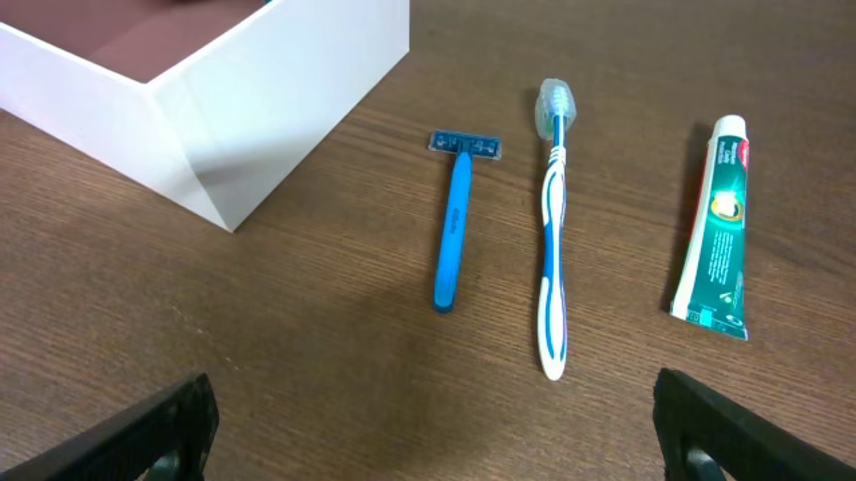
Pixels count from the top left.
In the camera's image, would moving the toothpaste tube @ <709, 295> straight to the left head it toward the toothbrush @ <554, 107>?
Yes
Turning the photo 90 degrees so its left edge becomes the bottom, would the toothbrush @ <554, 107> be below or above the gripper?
Above
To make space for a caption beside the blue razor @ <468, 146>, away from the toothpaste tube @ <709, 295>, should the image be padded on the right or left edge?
Left
